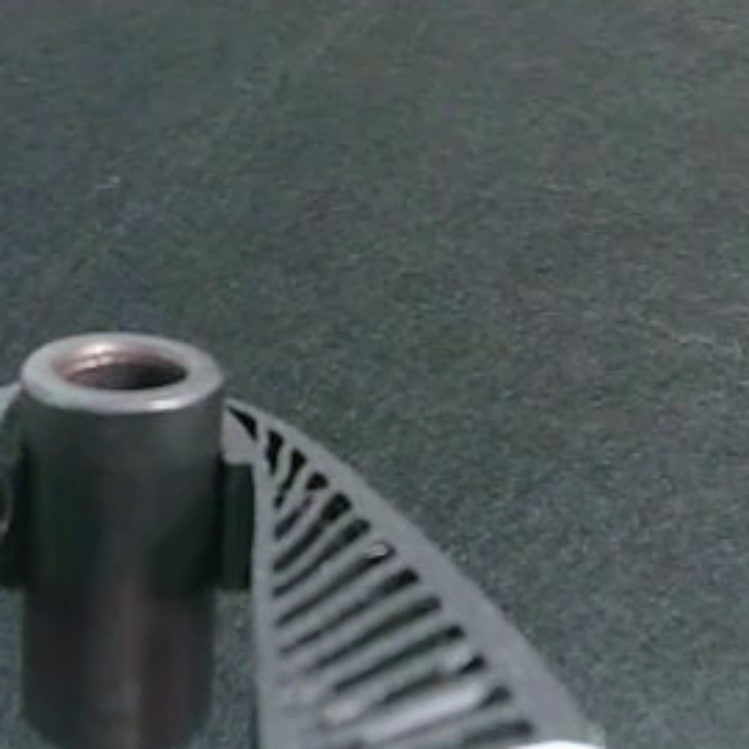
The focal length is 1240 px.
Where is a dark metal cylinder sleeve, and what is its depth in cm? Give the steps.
Position in the image: (117, 410)
Endpoints: (23, 547), (216, 547)
Size in the image = 216 − 23 = 193 px
True size ≈ 1.9 cm
Distance from the camera = focal length × true size ÷ size in the image = 1240 × 1.9 ÷ 193 = 12.2 cm
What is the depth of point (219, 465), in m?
0.125
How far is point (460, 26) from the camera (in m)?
0.394
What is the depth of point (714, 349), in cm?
28.0
